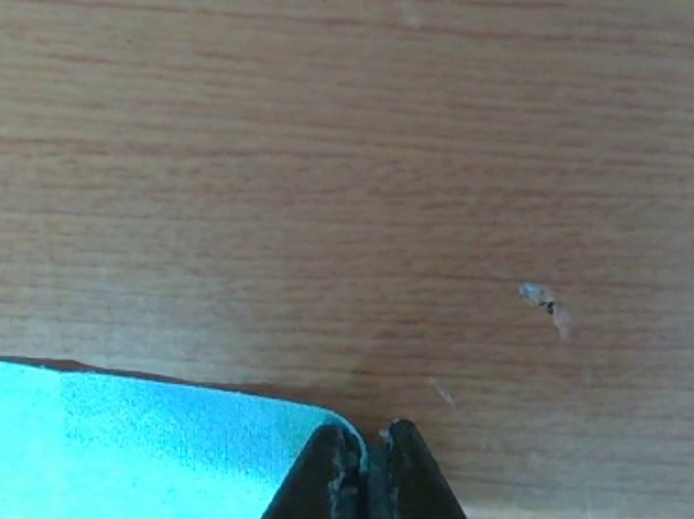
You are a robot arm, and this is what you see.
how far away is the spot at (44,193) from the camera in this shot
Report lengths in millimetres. 93 millimetres
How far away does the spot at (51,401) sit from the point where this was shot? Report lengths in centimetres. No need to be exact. 10 centimetres
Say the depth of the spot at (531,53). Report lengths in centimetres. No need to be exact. 8 centimetres
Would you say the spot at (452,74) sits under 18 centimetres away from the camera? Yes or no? yes
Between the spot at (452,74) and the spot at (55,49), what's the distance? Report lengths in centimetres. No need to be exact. 5 centimetres
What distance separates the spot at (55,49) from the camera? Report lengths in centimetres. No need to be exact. 9 centimetres
